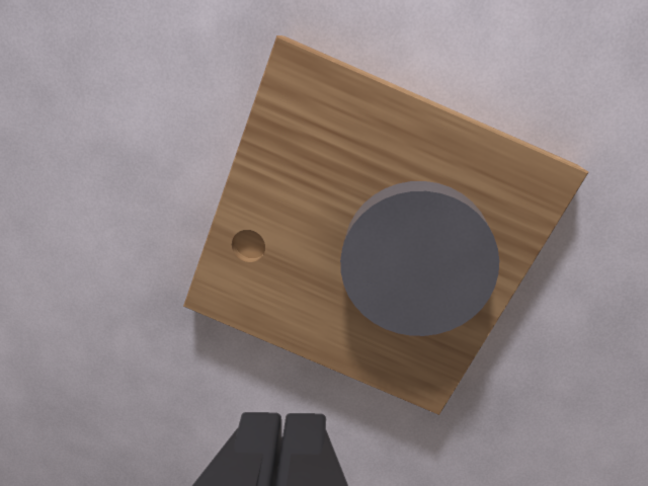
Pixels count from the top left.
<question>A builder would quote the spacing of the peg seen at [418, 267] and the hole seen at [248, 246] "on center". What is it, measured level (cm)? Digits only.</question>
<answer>5.6</answer>
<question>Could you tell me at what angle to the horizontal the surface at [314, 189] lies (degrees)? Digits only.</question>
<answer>0</answer>
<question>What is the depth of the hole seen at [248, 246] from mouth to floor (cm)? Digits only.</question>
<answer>0.3</answer>
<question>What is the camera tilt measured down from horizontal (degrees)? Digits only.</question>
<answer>69</answer>
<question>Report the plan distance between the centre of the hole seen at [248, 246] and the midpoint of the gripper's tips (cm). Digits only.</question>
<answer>2.9</answer>
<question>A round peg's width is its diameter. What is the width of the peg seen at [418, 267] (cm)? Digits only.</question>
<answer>4.7</answer>
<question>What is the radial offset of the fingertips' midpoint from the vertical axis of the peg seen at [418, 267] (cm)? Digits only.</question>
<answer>3.0</answer>
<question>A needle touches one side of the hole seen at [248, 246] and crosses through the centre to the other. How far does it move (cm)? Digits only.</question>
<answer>1.2</answer>
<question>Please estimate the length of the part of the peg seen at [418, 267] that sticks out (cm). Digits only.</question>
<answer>1.2</answer>
